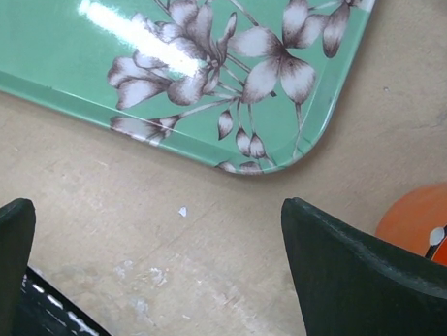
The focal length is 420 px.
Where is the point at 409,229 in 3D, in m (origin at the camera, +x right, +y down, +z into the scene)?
(0.082, 0.028, 0.203)

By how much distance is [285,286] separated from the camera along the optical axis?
0.869ft

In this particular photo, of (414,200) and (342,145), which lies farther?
(342,145)

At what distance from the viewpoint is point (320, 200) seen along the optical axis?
26.2cm

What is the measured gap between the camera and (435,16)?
253 millimetres

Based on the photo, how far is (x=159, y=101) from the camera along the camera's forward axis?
0.26 metres

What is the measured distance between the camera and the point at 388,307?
0.09 m

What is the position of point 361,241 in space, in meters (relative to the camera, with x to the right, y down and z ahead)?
(0.032, 0.018, 0.107)

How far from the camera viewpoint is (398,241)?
20.8 centimetres

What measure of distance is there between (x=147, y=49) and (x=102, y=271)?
0.486ft

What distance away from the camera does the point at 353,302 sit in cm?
10.0

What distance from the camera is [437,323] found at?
2.82 inches

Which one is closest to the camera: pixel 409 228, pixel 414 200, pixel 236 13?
pixel 409 228

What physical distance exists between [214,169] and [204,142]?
0.02 meters

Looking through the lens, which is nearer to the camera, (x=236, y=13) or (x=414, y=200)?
(x=414, y=200)

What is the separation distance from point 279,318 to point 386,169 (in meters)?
0.11

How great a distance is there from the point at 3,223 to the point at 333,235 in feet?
0.30

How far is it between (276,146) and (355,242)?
0.16m

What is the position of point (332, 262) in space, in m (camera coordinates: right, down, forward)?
(0.027, 0.024, 0.112)

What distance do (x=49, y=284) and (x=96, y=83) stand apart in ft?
0.47

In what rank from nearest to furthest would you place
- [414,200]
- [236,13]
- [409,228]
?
[409,228] < [414,200] < [236,13]

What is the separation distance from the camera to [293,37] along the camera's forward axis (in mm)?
256

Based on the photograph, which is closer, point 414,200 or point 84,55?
point 414,200
